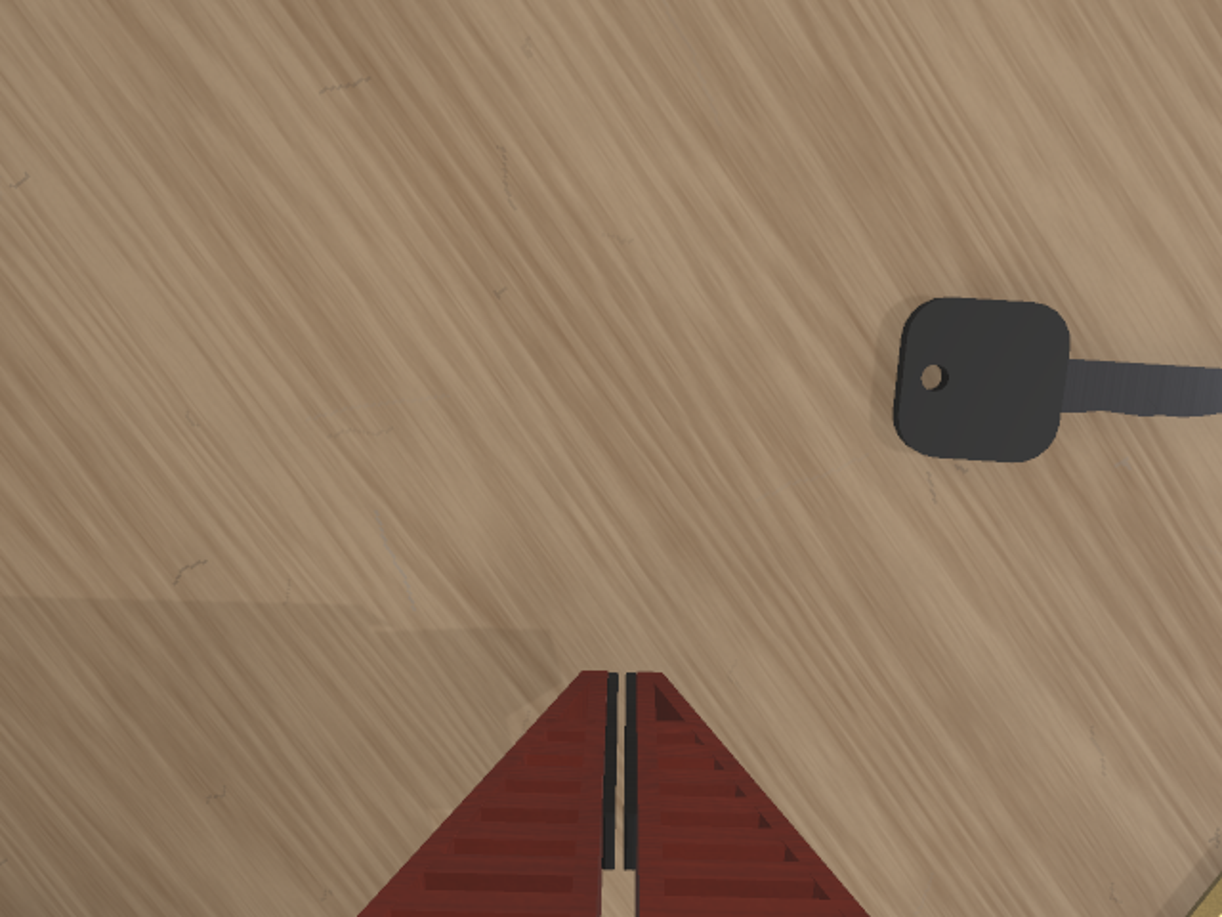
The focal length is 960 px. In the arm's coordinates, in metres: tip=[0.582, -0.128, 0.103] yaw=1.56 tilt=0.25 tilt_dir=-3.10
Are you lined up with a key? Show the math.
Key: pixel (1020, 381)
Going straight down, the gripper lands at: (623, 657)
Error right in the image ≈ 0.057 m
Error up in the image ≈ 0.047 m
Image right, in the arm's axes = (cos(yaw), sin(yaw)) = (cos(1.56), sin(1.56)) = (0.011, 1.000)
Image up, in the arm's axes = (-sin(yaw), cos(yaw)) = (-1.000, 0.011)
Move = error right · image right + error up · image up = 0.057 · (0.011, 1.000) + 0.047 · (-1.000, 0.011) = (-0.046, 0.058) m
Target = tip + move = (0.582, -0.128) + (-0.046, 0.058) = (0.536, -0.070) m
Length of the move = √((-0.046)² + 0.058²) = 0.074 m
Lined up (within 0.02 m)? 0.074 ≥ 0.02, so no
